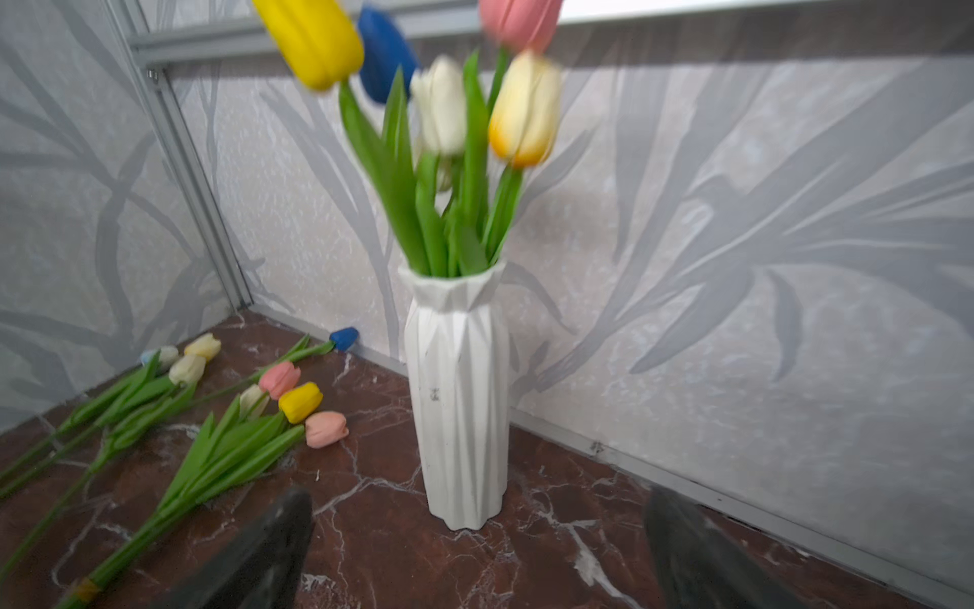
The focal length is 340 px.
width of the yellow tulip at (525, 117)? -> Just about 31 millimeters.
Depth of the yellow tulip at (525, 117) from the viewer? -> Close to 159 millimeters.
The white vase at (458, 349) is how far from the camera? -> Estimated at 221 millimeters.
